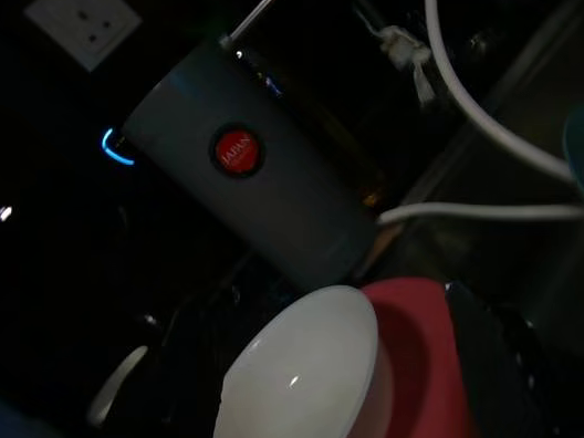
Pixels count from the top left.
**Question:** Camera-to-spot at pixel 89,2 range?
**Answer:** about 48.9 centimeters

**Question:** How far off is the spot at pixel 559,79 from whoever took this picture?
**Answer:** about 53.7 centimeters

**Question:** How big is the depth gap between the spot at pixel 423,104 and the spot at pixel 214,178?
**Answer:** about 17.8 centimeters

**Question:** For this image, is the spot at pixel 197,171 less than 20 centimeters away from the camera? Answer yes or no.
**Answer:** no

